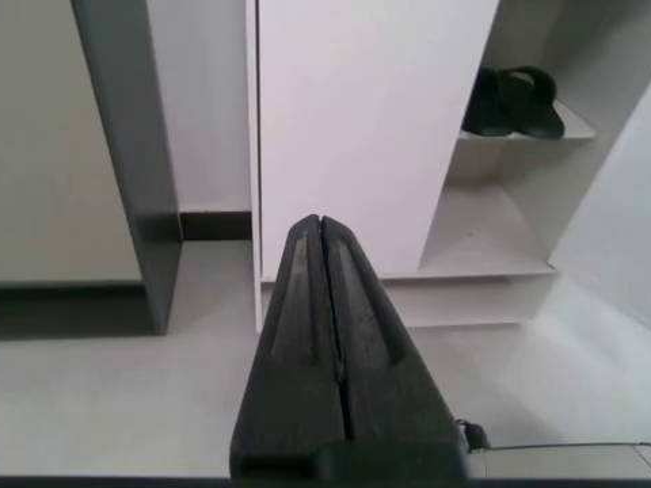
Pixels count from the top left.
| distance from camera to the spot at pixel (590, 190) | 78.8 cm |
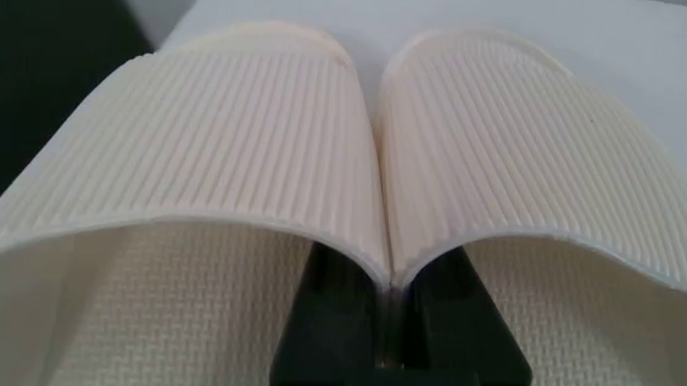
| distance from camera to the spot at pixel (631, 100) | 25.3 cm |
